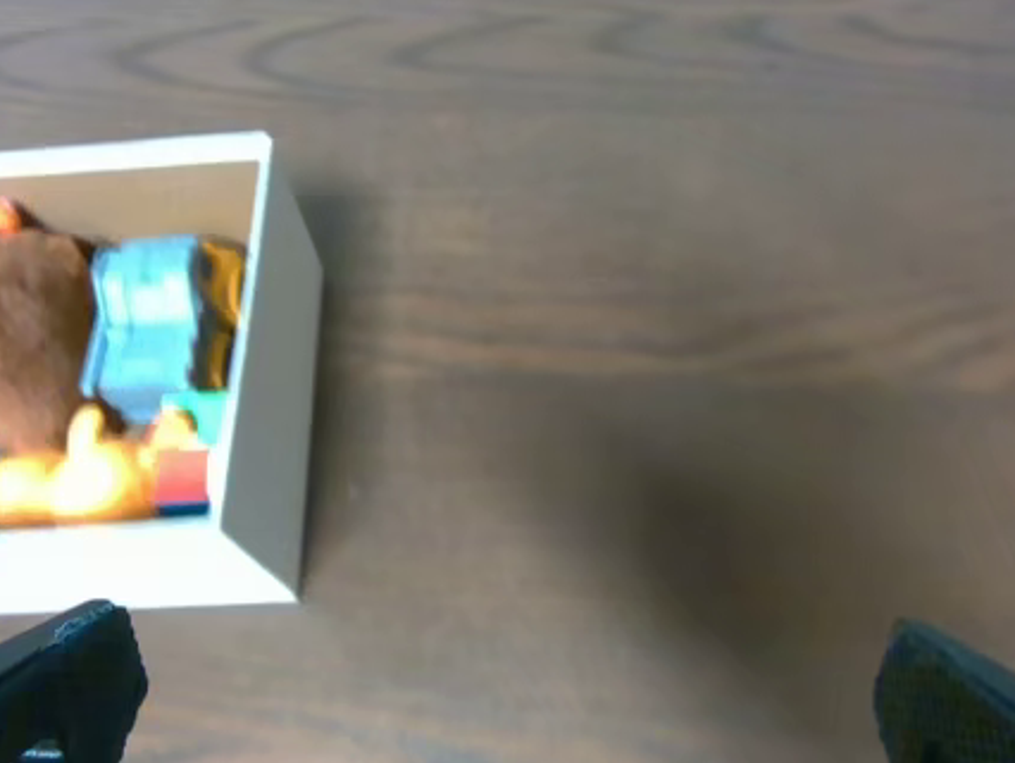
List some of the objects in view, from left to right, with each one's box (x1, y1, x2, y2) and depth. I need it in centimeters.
1. blue toy: [81, 236, 245, 424], 33.9 cm
2. red block: [155, 448, 210, 508], 31.5 cm
3. green toy: [162, 391, 229, 446], 32.8 cm

